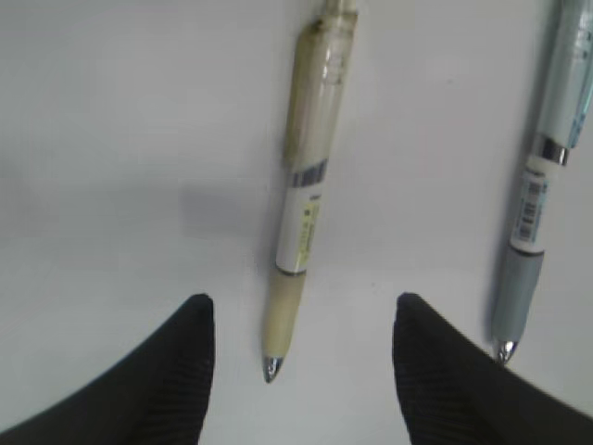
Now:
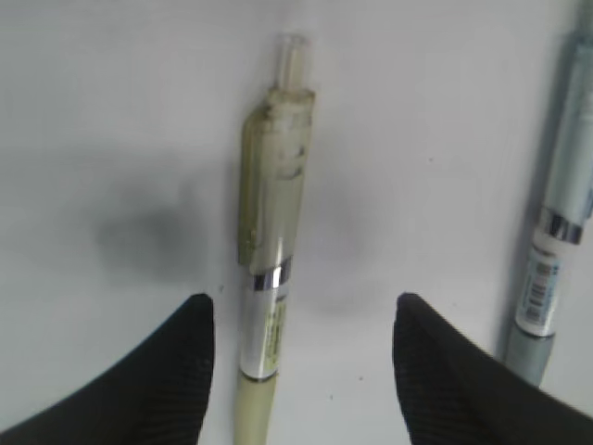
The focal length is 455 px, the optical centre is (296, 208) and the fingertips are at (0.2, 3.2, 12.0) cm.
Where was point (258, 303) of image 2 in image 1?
[296, 200]
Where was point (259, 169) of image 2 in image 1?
[308, 75]
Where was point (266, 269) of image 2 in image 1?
[304, 168]
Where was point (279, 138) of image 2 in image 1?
[326, 48]
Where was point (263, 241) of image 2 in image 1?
[305, 141]
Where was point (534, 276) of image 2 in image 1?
[526, 197]
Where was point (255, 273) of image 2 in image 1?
[295, 171]
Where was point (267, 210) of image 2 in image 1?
[311, 112]
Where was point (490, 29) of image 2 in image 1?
out of view
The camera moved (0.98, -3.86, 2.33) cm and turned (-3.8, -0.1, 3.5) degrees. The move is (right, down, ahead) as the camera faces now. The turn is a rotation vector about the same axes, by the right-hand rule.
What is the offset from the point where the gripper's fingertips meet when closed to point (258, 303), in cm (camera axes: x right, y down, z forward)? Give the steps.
In image 1: (296, 200)
Lens distortion: small
With the camera's turn undone = (296, 200) rotated by (3.8, 0.1, -3.5) degrees = (295, 170)
Shift in y = 170 - 303 = -133 px
Pixels from centre = 170 - 208 = -38 px
Depth = (focal length * move down - pixels from centre * move ahead) / shift = (455 * (-3.86) - (-38) * 2.33) / (-133) = (-1756.3 - (-88.54)) / (-133) = -1667.76 / (-133) = 12.5 cm
Right of the camera = (x - centre x) * depth / focal length = (258 - 296) * 12.5 / 455 = -1.0 cm
Down from the camera = (y - centre y) * depth / focal length = (303 - 208) * 12.5 / 455 = 2.6 cm
Offset = (right, down, depth) - fingertips = (-1.0, 2.6, 12.5) - (0.2, 3.2, 12.0) = (-1.2, -0.6, 0.5) cm
Between the fingers? maybe
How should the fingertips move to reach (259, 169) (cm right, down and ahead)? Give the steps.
In image 1: (308, 75)
Lens distortion: small
With the camera's turn undone = (308, 75) rotated by (3.8, 0.1, -3.5) degrees = (300, 41)
Shift in y = 41 - 169 = -128 px
Pixels from centre = 41 - 208 = -167 px
Depth = (focal length * move down - pixels from centre * move ahead) / shift = (455 * (-3.86) - (-167) * 2.33) / (-128) = (-1756.3 - (-389.11)) / (-128) = -1367.19 / (-128) = 10.7 cm
Right of the camera = (x - centre x) * depth / focal length = (259 - 296) * 10.7 / 455 = -0.9 cm
Down from the camera = (y - centre y) * depth / focal length = (169 - 208) * 10.7 / 455 = -0.9 cm
Offset = (right, down, depth) - fingertips = (-0.9, -0.9, 10.7) - (0.2, 3.2, 12.0) = (-1.1, -4.1, -1.3) cm
Between the fingers? no
